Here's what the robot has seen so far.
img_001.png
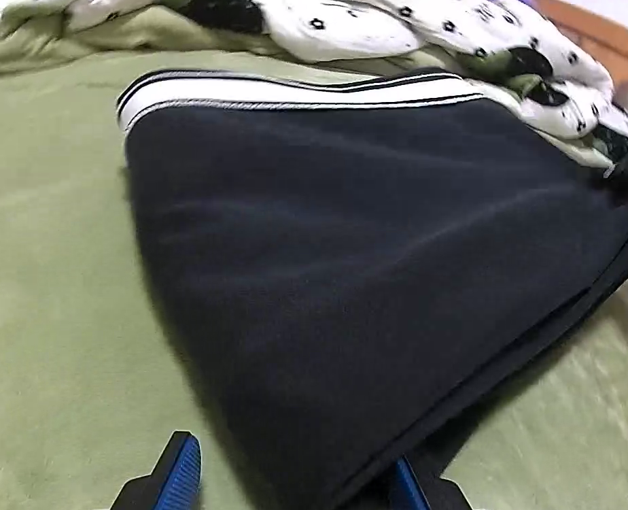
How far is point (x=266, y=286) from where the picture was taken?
About 15.3 centimeters.

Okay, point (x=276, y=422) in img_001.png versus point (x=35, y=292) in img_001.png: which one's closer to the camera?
Closer: point (x=276, y=422) in img_001.png

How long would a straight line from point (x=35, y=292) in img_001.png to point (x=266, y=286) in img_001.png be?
Around 12.3 centimeters, point to point.

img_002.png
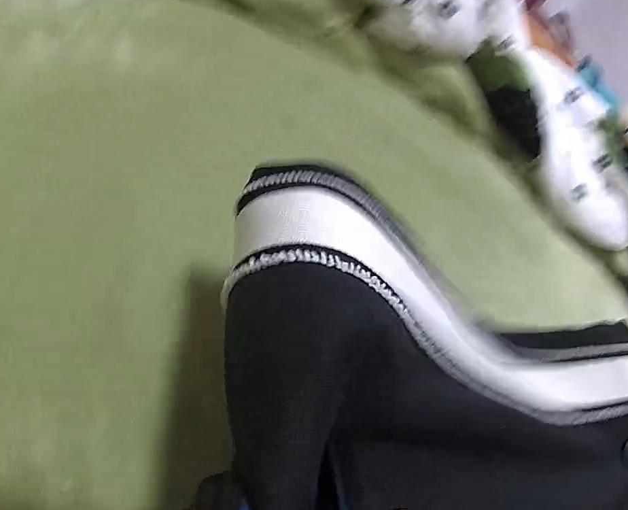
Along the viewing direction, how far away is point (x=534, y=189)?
It's roughly 66.1 centimeters from the lens.

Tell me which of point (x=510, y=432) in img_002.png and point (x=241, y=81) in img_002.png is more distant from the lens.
Point (x=241, y=81) in img_002.png is the farther one.

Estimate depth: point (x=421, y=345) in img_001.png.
The depth is 13.4 centimeters.

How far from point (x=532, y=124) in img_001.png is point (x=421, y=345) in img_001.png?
Approximately 75.1 centimeters.

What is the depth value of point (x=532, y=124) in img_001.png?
70.8 centimeters.

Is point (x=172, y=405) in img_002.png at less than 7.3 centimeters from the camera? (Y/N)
N.

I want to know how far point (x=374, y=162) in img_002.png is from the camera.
Estimated at 39.3 centimeters.

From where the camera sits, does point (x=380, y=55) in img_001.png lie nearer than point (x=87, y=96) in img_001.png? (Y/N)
N.

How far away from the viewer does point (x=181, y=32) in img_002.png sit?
I'd say 40.7 centimeters.

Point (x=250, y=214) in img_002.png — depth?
About 15.5 centimeters.

